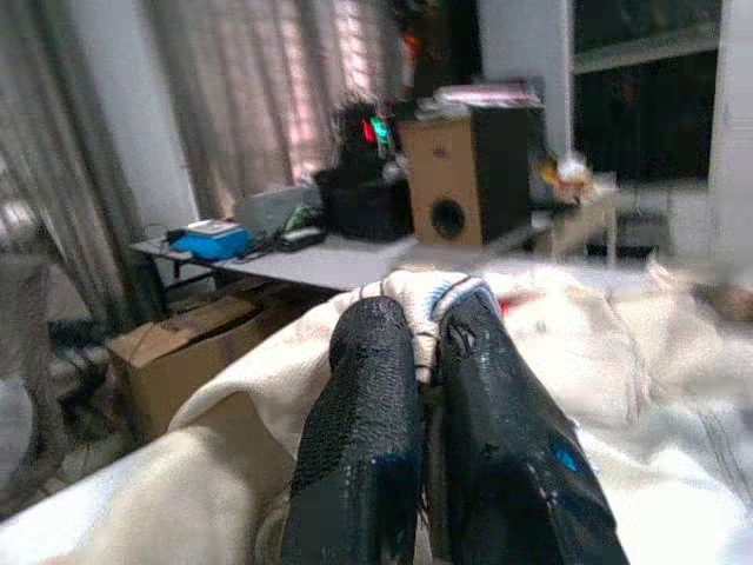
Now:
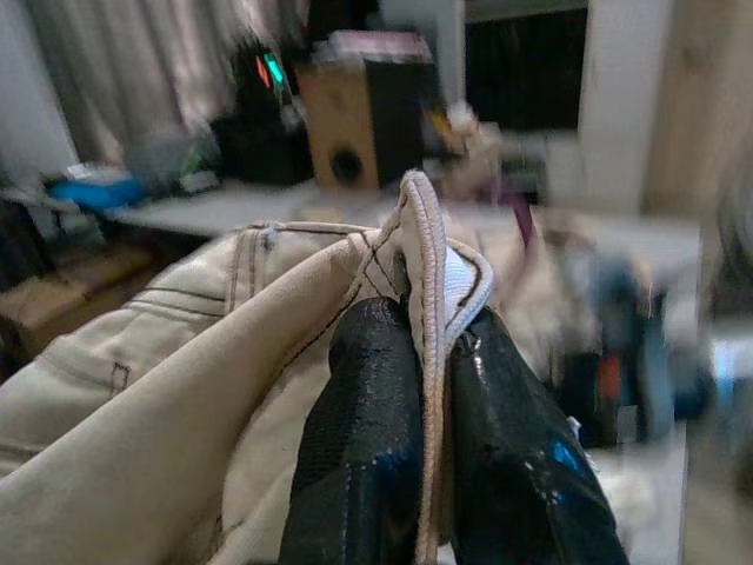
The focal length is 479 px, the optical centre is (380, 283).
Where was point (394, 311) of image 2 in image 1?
on the gripper
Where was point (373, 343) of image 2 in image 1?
on the gripper
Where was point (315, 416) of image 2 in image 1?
on the gripper
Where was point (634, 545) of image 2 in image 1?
out of view
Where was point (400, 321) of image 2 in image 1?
on the gripper
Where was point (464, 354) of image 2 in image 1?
on the gripper
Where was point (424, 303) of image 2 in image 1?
moved
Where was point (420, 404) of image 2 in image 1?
on the gripper
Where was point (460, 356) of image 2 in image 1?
on the gripper
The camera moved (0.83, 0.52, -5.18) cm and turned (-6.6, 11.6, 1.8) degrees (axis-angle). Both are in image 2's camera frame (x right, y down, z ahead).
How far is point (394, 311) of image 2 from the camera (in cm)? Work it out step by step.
Match in image 1: it moves with the camera, so can't triangulate
Depth: about 7.6 cm
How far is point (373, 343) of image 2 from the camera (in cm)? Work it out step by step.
Match in image 1: it moves with the camera, so can't triangulate
Depth: about 6.9 cm
